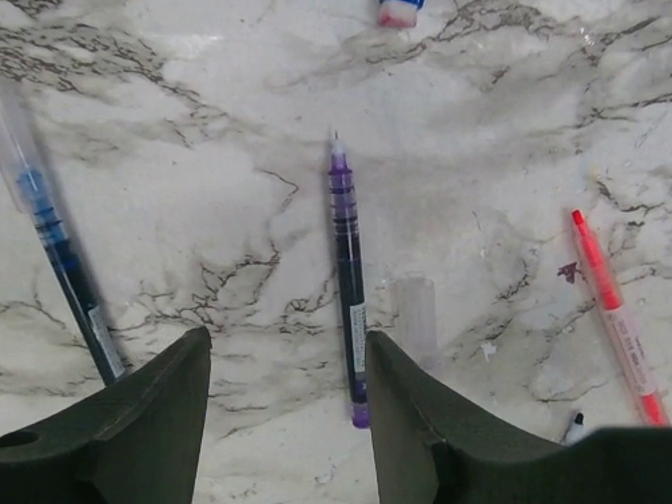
Prompt: I need the depth offset of point (636, 32) relative to point (127, 469), please. Report lengths in mm.
Response: 117 millimeters

Prompt: I need the depth offset of point (511, 246) relative to point (377, 373), please. Report lengths in mm.
Response: 96 millimeters

Prompt: Compare point (231, 379) with point (78, 475): which one is closer to the camera?
Response: Point (78, 475)

Prompt: If I'm looking through this camera, how far away is point (533, 301) (mm)?
Response: 222 millimeters

Prompt: Taking depth into account, what's the distance between point (511, 246) and point (636, 32) (mm)?
Response: 87 millimeters

Prompt: How far is point (231, 379) to point (127, 469) (mm)?
Response: 141 millimeters

